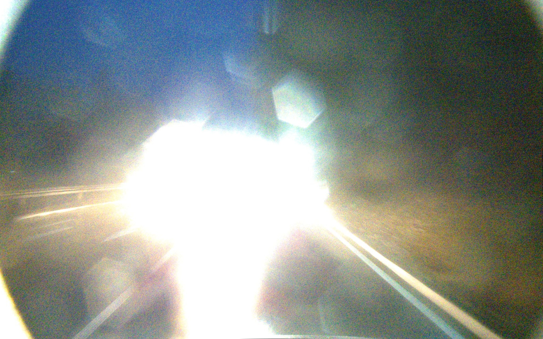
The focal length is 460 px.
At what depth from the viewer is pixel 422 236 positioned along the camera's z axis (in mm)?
9353

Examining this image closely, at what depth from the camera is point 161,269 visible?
7.15 metres

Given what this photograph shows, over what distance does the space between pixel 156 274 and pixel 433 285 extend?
12.9 feet

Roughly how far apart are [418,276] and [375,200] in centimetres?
795

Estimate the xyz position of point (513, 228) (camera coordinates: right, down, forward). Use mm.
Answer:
(3725, 930, 7153)

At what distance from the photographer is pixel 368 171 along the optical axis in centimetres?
1853

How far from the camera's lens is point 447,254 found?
7.70 m

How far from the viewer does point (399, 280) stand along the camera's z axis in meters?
6.50

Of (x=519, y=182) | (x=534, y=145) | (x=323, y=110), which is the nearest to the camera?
(x=519, y=182)

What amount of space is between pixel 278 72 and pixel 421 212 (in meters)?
35.0

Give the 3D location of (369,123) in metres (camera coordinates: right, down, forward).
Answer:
(6.05, -2.69, 29.46)

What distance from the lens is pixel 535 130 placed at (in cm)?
999

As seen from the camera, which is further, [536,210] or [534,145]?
[534,145]

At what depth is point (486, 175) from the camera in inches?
397

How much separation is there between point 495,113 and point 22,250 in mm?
12981

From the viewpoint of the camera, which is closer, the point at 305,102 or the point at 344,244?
the point at 344,244

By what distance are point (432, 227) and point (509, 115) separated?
181 inches

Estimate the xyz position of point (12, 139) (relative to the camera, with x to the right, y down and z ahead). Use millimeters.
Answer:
(-15285, -1533, 26500)

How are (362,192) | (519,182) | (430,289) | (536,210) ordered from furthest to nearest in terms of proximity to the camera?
(362,192) → (519,182) → (536,210) → (430,289)

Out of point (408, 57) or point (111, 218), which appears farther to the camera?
point (408, 57)

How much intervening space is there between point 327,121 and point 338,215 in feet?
75.0

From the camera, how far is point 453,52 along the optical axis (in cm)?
1484

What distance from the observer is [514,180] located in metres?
8.66
